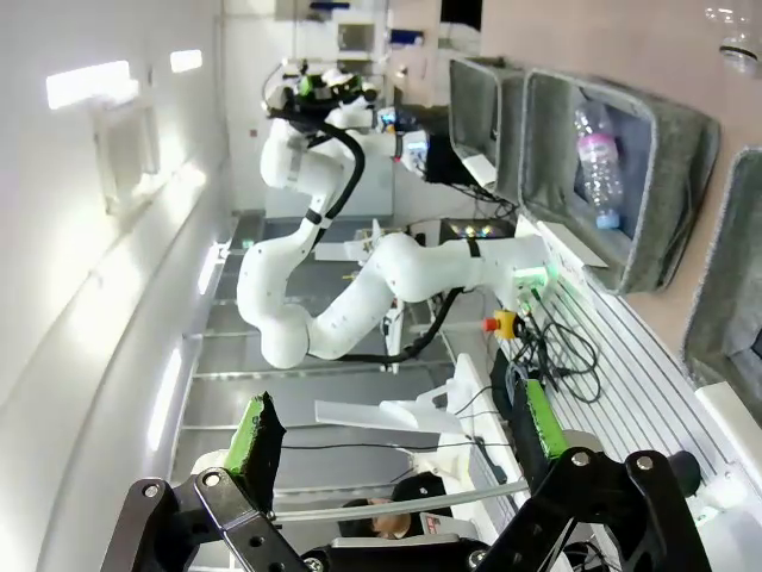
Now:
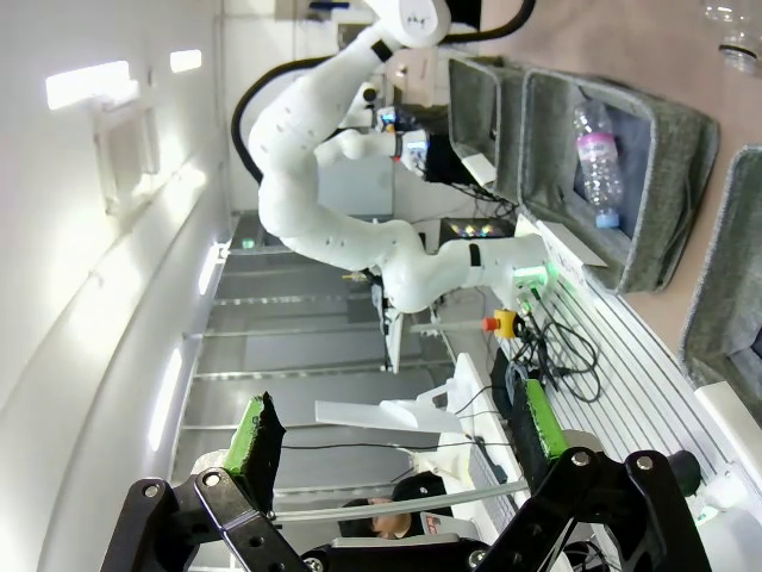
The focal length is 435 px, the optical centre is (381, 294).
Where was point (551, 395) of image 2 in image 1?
[551, 395]
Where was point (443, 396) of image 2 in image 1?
[443, 396]
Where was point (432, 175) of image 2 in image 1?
[433, 176]
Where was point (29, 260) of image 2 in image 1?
[29, 259]
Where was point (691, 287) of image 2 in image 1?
[691, 288]
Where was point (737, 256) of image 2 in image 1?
[737, 257]
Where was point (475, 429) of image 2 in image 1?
[475, 430]
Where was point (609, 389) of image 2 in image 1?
[609, 389]
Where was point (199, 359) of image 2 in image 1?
[199, 359]
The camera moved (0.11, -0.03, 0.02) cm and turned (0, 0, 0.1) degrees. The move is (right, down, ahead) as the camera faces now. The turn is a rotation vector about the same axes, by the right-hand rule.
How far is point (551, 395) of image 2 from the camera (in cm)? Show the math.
Same point in image 1: (551, 395)
Lens distortion: too large to triangulate
Depth ≈ 96.8 cm
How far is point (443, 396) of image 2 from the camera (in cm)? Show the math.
Same point in image 1: (443, 396)
Lens distortion: small
With the camera's turn undone = (443, 396) rotated by (0, 0, -0.1) degrees = (443, 396)
Parallax in x = 443 - 443 = 0 px, too small to triangulate
Depth ≈ 143.9 cm
